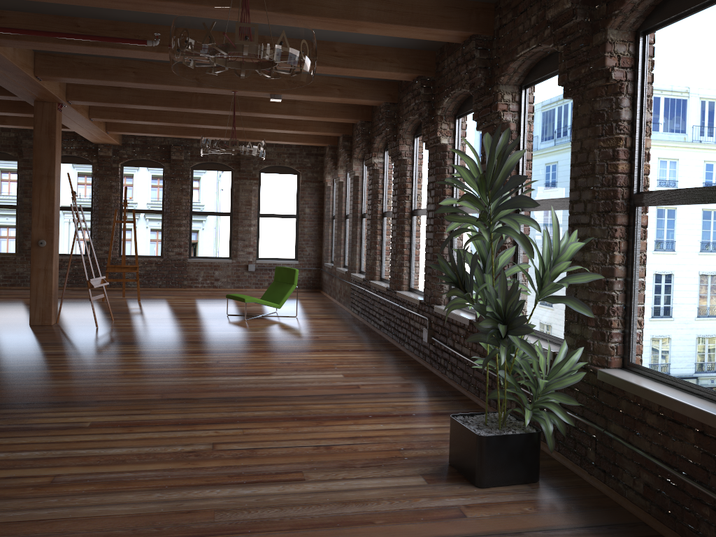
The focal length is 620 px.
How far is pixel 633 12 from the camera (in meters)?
3.54

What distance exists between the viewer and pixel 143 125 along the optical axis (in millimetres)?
11557

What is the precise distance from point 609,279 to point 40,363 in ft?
18.0

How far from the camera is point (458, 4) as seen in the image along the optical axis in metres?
5.10

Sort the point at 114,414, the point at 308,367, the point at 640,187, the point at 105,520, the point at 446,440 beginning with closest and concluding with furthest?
the point at 105,520 < the point at 640,187 < the point at 446,440 < the point at 114,414 < the point at 308,367

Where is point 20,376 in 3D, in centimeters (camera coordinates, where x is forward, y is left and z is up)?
(578, 315, -128)

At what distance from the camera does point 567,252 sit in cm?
340

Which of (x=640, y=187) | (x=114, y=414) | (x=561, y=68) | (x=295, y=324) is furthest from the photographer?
(x=295, y=324)

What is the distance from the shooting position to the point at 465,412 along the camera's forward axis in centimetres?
508

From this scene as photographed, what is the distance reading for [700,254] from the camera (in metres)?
3.15

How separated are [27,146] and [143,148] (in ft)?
7.39

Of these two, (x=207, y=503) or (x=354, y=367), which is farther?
(x=354, y=367)

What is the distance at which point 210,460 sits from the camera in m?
3.87

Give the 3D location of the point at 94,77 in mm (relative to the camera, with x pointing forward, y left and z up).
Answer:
(7254, 3083, 1904)

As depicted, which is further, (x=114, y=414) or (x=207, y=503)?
(x=114, y=414)

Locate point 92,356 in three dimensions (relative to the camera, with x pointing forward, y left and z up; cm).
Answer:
(674, 289, -127)

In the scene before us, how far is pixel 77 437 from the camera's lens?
4.21 meters

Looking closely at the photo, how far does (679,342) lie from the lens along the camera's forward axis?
3.27m

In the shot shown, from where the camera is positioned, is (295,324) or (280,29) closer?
(280,29)

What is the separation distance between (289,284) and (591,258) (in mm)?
6850

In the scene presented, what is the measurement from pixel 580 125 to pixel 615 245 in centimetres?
82

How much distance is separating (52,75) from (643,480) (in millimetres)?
7115

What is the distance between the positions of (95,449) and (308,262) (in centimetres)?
1026
